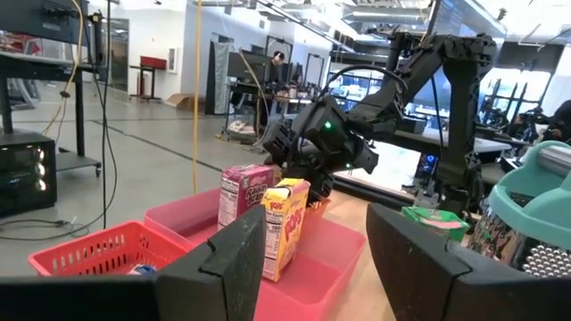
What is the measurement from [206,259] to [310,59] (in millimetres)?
5651

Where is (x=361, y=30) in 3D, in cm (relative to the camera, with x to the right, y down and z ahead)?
(131.2, -235.9, 511.3)

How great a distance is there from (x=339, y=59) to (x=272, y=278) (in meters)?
5.424

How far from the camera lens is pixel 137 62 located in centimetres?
584.8

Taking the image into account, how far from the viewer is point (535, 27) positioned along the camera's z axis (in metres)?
4.215

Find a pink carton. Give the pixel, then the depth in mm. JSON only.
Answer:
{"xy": [243, 193], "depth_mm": 398}

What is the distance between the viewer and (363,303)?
0.368m

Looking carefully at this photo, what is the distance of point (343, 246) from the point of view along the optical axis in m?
0.423

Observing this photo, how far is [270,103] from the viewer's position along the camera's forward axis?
4585 millimetres

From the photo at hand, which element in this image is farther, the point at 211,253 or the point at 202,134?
the point at 202,134

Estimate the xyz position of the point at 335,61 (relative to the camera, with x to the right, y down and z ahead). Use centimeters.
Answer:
(86.7, -188.8, 532.1)

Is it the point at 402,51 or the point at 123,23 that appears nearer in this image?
the point at 402,51

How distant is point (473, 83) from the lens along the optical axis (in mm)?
529

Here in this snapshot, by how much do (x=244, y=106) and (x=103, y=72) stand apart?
2.578 meters

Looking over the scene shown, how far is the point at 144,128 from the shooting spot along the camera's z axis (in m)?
4.306

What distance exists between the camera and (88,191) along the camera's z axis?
224.5cm

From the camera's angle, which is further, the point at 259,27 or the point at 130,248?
the point at 259,27

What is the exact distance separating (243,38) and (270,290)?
5926 mm
